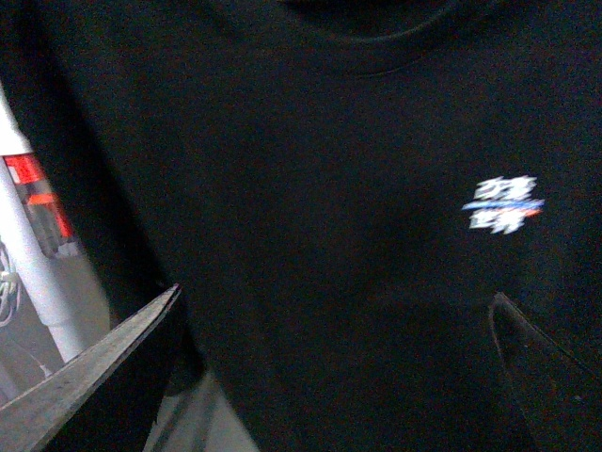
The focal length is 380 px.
[request] Locate a logo with one point.
[reply] (503, 204)
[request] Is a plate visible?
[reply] no
[request] Can you tell how far the point at (251, 130) is from the camera? I need it in cm. Reply in plain English.
[reply] The camera is 22.0 centimeters from the point at (251, 130).
[request] Find the distance between the point at (160, 29) and the point at (385, 72). I need it in cm. Reply in plain English.
[reply] About 12.3 centimeters.
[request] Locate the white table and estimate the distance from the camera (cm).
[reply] This image doesn't seem to have a white table in it.
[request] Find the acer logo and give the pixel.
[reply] I can't tell, because I don't see any acer logo.
